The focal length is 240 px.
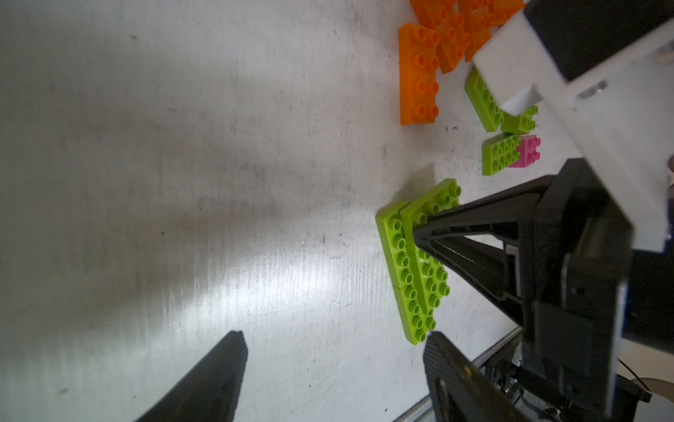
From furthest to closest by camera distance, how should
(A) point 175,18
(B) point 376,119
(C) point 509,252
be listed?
1. (B) point 376,119
2. (C) point 509,252
3. (A) point 175,18

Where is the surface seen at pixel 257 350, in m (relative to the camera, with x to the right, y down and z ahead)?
(-0.047, 0.080, 0.143)

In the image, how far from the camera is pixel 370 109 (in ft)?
0.543

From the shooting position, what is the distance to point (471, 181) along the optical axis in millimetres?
252

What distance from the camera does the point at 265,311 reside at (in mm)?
142

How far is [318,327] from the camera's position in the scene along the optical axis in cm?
16.6

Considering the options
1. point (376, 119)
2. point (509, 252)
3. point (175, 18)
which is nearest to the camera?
point (175, 18)

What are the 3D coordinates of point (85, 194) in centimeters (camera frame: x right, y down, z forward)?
(-9.9, -0.6, 9.3)

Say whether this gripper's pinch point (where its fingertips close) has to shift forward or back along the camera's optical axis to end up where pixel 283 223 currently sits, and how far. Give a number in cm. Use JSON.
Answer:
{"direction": "forward", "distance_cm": 4.6}

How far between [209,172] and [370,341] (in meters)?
0.172

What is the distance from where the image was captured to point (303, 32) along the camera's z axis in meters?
0.132

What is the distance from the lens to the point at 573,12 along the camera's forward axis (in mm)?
81

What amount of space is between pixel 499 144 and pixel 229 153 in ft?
0.903

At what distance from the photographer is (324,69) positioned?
0.143 m

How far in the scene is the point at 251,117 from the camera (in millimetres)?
124

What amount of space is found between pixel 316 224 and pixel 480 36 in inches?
8.50

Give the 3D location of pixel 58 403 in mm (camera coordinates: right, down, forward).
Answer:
(-114, 75, 97)

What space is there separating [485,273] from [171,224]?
0.184m

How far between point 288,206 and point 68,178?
9.1 cm

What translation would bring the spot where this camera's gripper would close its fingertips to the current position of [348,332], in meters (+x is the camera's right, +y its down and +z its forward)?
(0.010, 0.038, 0.088)

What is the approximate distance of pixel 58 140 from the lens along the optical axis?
8.8cm

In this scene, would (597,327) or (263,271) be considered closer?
(597,327)

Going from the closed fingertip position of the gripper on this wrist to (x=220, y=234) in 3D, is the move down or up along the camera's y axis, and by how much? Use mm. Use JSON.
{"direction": "up", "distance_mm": 38}

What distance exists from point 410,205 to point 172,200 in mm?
155

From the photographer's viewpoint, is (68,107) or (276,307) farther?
(276,307)

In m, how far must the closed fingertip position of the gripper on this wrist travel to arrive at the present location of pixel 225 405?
0.042

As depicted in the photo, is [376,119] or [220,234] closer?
[220,234]
